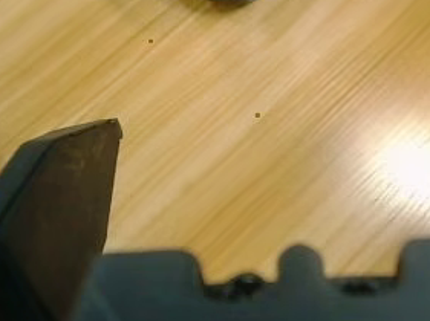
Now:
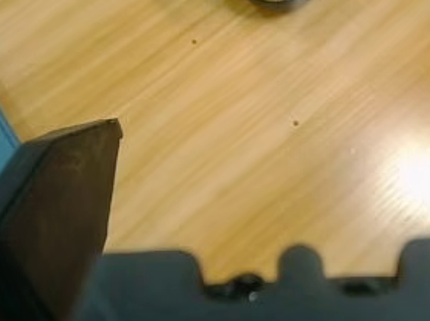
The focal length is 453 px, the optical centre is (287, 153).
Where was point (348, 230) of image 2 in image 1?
[316, 217]
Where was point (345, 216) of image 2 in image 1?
[312, 204]
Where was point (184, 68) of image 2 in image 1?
[142, 67]
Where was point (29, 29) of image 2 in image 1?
out of view
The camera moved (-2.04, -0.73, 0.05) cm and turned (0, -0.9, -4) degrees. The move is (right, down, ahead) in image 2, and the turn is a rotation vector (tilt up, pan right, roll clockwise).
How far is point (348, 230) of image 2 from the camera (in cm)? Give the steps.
Match in image 1: (316, 217)
Lens distortion: small
Corrected for the turn = (316, 217) rotated by (0, 0.9, 4) degrees = (319, 219)
Shift in x = 319 − 348 = -29 px
Pixels from centre = 319 − 287 = 32 px
Depth = (focal length × move right − pixels from centre × move ahead) ÷ shift = (453 × (-2.04) − 32 × 0.05) ÷ (-29) = (-924.12 − 1.6) ÷ (-29) = -925.72 ÷ (-29) = 31.9 cm
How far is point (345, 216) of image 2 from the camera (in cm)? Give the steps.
Match in image 1: (312, 204)
Lens distortion: small
Corrected for the turn = (312, 204) rotated by (0, 0.9, 4) degrees = (316, 206)
Shift in x = 316 − 345 = -29 px
Pixels from centre = 316 − 287 = 29 px
Depth = (focal length × move right − pixels from centre × move ahead) ÷ shift = (453 × (-2.04) − 29 × 0.05) ÷ (-29) = (-924.12 − 1.45) ÷ (-29) = -925.57 ÷ (-29) = 31.9 cm
